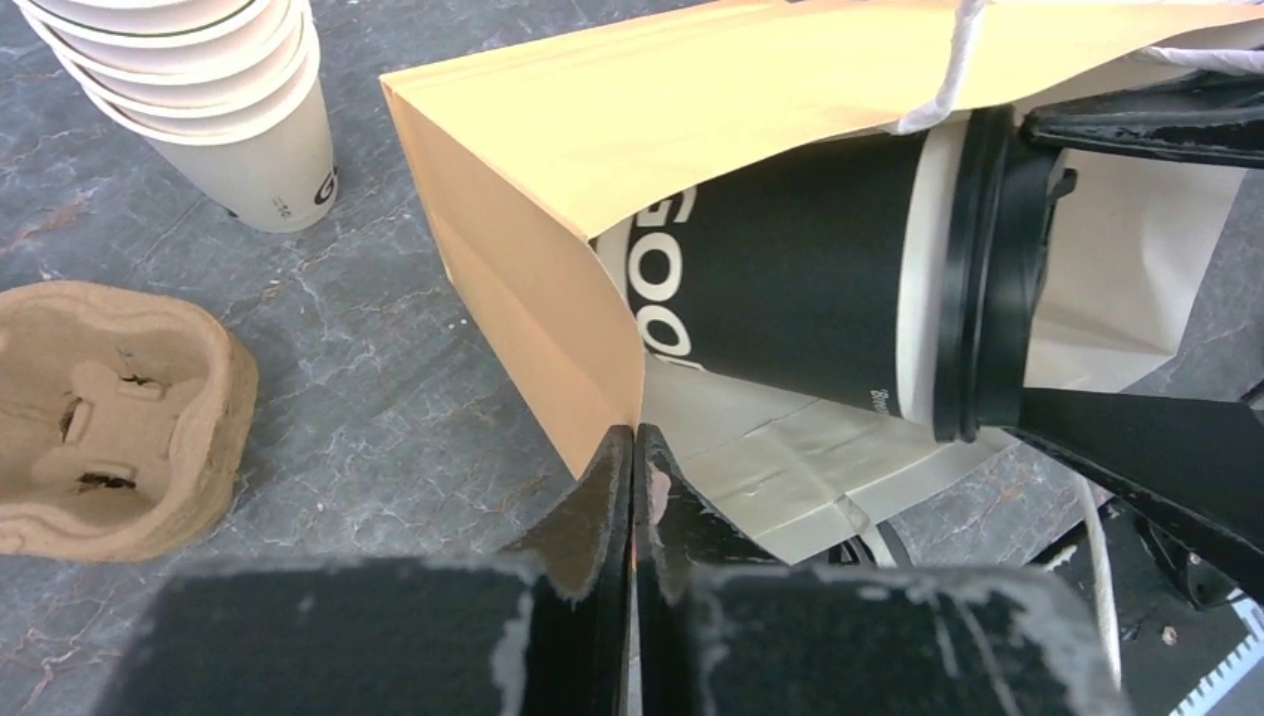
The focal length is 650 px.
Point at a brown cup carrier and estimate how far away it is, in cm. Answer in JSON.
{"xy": [128, 376], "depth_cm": 28.8}
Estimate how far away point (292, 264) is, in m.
0.353
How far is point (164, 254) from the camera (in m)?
0.340
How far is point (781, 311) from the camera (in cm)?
16.7
